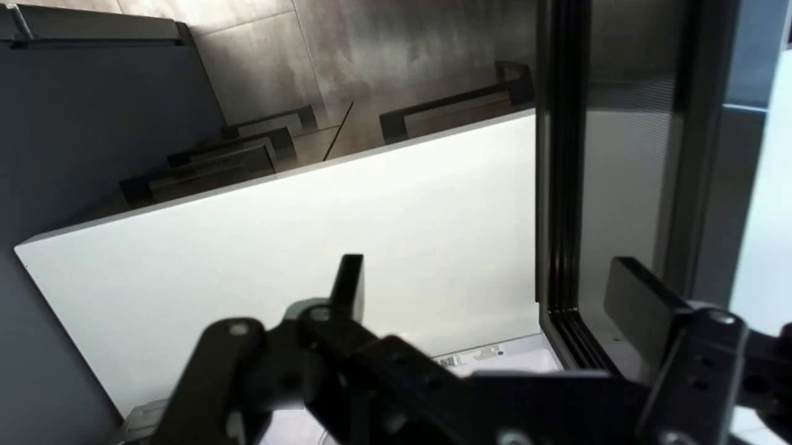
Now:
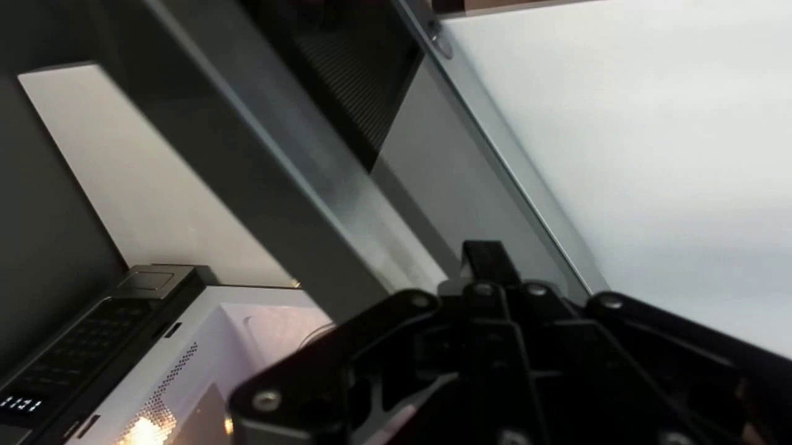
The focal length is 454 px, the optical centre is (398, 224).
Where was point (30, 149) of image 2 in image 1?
[27, 313]
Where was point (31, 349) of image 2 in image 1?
out of view
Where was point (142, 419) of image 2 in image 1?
out of view
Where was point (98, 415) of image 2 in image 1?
out of view
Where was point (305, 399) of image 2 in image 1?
on the gripper
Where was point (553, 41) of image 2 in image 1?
[486, 150]
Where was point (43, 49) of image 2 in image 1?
[33, 219]
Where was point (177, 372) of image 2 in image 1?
out of view
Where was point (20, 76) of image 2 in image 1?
[16, 248]
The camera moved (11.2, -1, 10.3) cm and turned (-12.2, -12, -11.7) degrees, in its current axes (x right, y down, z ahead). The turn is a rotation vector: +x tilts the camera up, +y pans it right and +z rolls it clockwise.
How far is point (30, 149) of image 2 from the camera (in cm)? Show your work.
Same point in image 1: (27, 313)
Lens distortion: small
Without the rotation = (27, 313) rotated by (12.2, 12, 11.7) degrees = (165, 153)
Disparity in x = 165 - 30 = 135 px
Pixels from centre = 165 - 398 = -233 px
Depth = (focal length · move right - pixels from centre · move ahead) / disparity = (454 · 11.2 - (-233) · 10.3) / 135 = (5084.8 - (-2399.9)) / 135 = 7484.7 / 135 = 55.4 cm
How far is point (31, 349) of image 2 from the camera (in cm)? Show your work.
Same point in image 1: out of view, so can't triangulate
Depth ≈ 58.1 cm
